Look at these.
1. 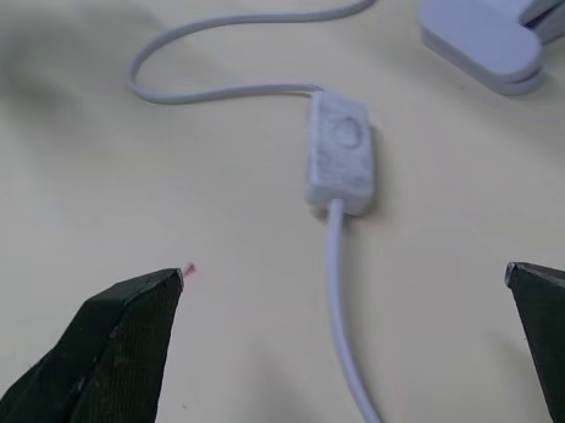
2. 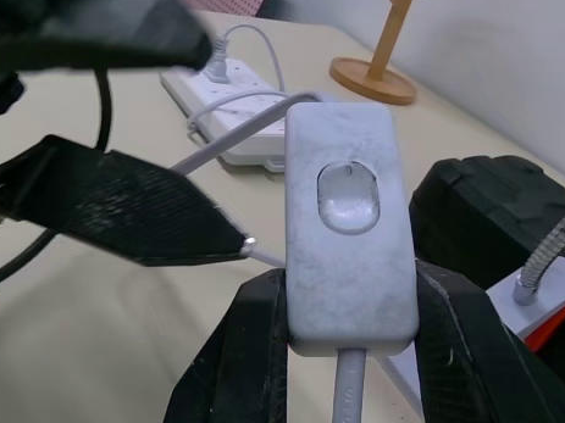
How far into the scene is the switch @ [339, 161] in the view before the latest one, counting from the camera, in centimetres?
18.5 centimetres
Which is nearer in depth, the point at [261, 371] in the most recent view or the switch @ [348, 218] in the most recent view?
the point at [261, 371] in the most recent view
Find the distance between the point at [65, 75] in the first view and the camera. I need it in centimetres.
28.2 centimetres
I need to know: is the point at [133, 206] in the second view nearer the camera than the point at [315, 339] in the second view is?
no
